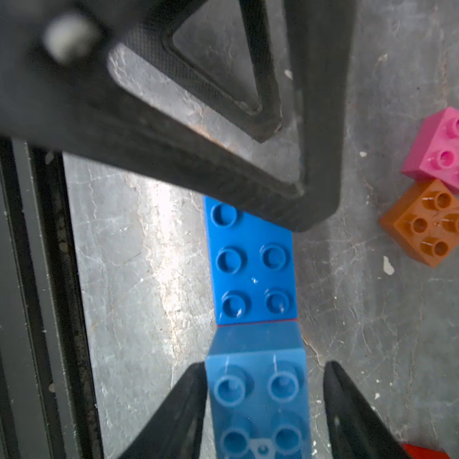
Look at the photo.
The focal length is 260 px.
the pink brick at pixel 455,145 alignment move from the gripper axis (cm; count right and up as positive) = [9.6, 6.5]
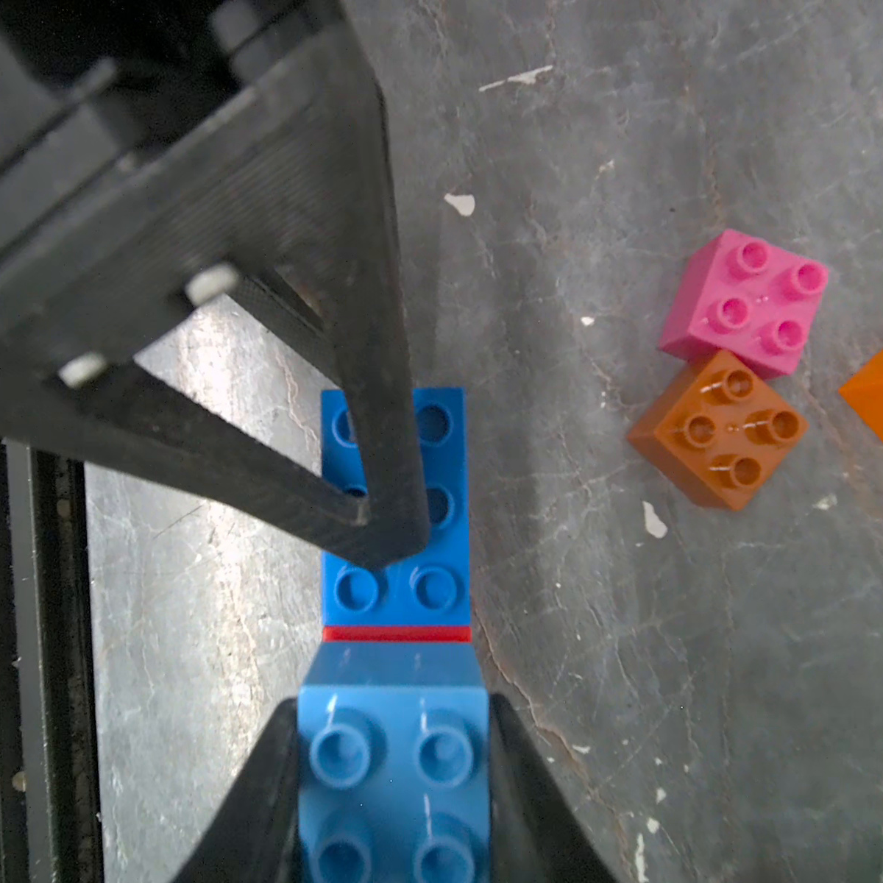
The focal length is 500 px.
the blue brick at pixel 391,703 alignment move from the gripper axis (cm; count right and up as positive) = [0.0, 1.6]
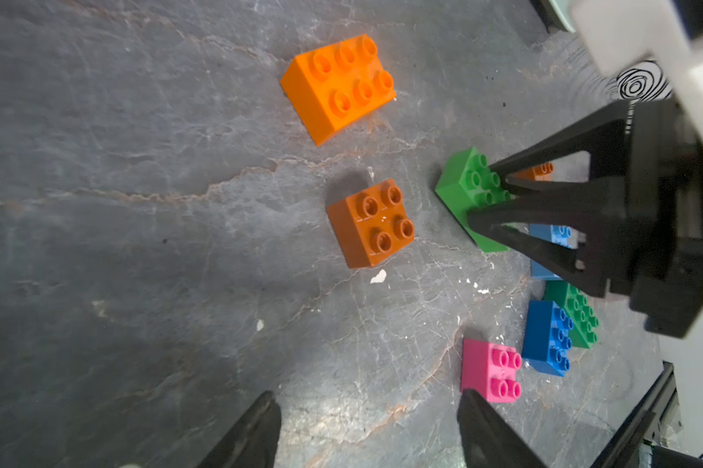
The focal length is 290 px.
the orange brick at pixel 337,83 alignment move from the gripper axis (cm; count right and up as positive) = [-1.3, 8.8]
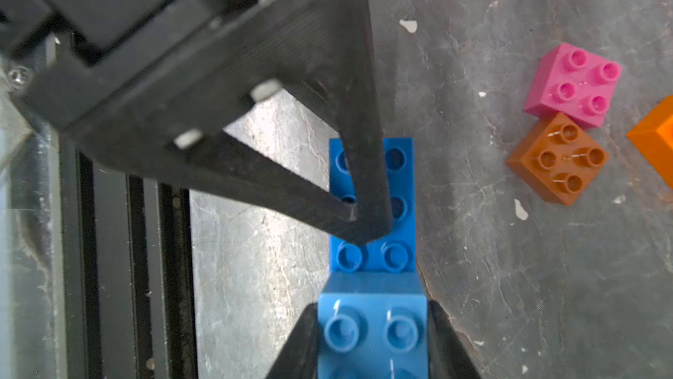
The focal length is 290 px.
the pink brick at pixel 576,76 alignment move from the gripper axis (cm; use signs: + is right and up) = [10.2, 5.6]
